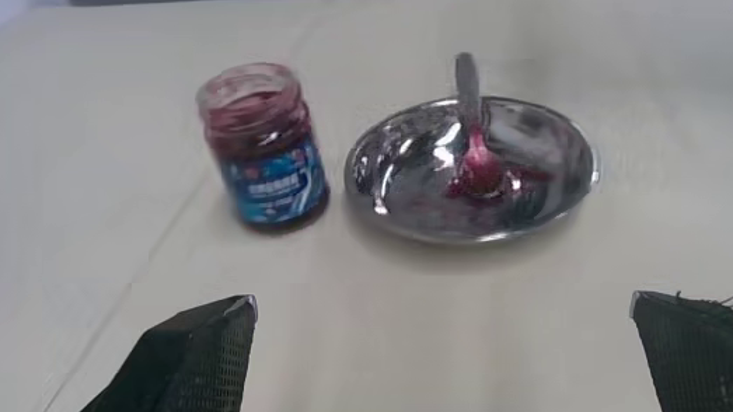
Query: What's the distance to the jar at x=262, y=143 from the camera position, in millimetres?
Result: About 277 mm
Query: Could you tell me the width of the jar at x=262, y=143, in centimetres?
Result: About 5.2 cm
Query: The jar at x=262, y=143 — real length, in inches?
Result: About 3.5 in
